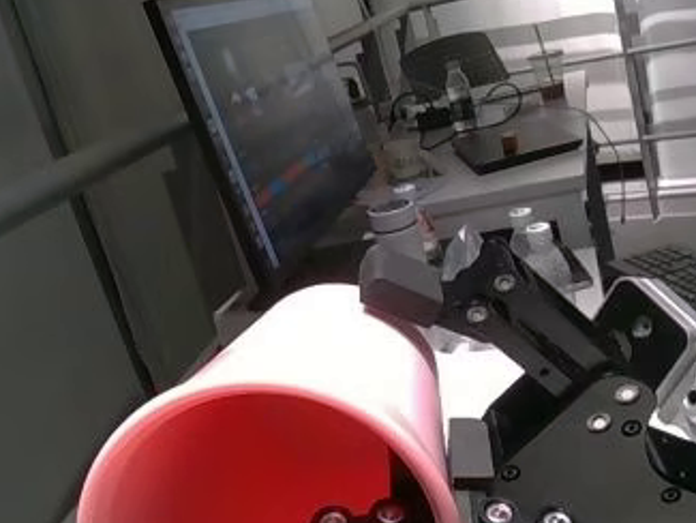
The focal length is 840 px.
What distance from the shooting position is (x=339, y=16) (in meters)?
2.912

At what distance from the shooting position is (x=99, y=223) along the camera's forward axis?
134.6 centimetres

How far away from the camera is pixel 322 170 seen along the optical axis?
4.249 ft

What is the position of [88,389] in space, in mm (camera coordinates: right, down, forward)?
(-381, 186, 1274)

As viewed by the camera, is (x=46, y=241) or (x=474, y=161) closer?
(x=46, y=241)

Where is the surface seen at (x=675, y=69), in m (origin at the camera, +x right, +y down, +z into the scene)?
(1.184, -0.692, 2.930)

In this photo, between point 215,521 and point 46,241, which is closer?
point 215,521

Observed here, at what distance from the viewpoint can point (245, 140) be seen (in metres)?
1.032

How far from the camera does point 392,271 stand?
204 millimetres

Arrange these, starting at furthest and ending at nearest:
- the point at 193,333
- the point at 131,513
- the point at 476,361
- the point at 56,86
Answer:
the point at 193,333
the point at 56,86
the point at 476,361
the point at 131,513

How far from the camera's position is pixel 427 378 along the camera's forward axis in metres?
0.189

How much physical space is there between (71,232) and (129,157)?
214 millimetres

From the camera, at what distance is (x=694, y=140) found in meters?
3.010

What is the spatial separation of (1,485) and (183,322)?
474 millimetres

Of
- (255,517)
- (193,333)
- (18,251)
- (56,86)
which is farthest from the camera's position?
(193,333)

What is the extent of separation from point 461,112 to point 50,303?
118.8 cm

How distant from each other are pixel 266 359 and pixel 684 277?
1180mm

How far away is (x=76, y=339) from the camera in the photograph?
1262 millimetres

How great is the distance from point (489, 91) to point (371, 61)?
0.699 m

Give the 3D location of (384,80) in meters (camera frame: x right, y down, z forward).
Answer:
(0.134, -0.662, 3.028)

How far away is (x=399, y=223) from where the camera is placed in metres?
1.125

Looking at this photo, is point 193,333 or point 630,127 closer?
point 193,333

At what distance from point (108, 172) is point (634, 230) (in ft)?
7.955
